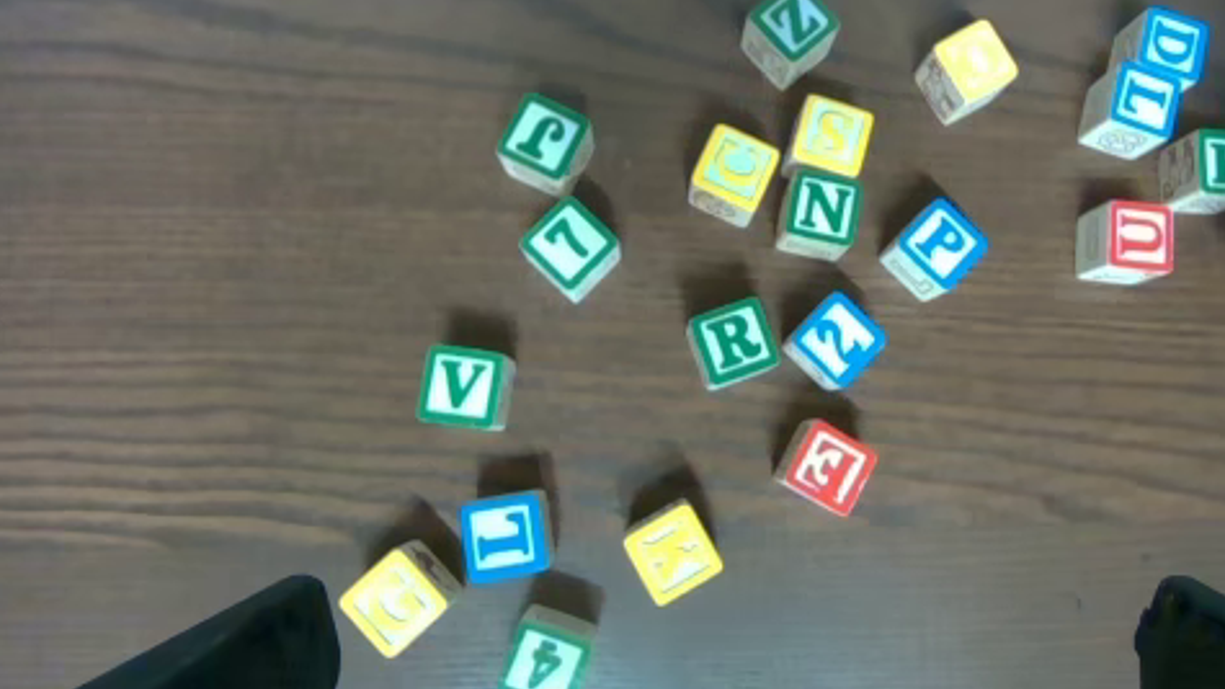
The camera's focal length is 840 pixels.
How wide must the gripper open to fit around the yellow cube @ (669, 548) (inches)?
About 1.2in.

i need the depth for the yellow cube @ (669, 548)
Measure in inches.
About 13.0in.

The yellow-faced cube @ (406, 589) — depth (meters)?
About 0.318m.

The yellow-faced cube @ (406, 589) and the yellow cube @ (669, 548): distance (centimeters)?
About 10.1cm.

